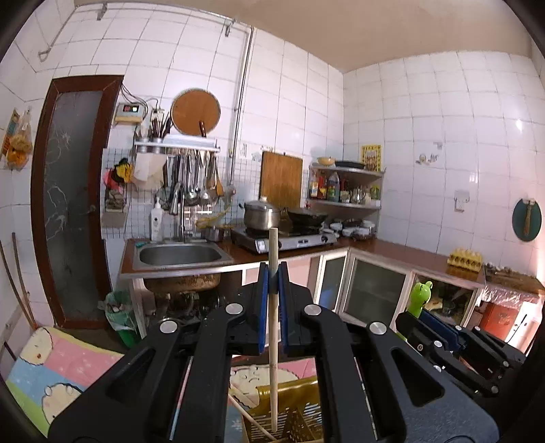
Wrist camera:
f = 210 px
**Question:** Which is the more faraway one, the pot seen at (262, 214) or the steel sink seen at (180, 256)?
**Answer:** pot

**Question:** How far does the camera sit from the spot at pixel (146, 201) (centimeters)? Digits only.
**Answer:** 122.9

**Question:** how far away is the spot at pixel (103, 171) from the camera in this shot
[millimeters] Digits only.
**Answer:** 1017

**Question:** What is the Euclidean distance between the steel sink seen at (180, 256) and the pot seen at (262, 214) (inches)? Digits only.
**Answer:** 21.8

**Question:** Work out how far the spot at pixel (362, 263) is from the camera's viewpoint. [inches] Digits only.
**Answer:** 58.5

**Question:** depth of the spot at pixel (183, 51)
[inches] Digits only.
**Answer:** 44.8

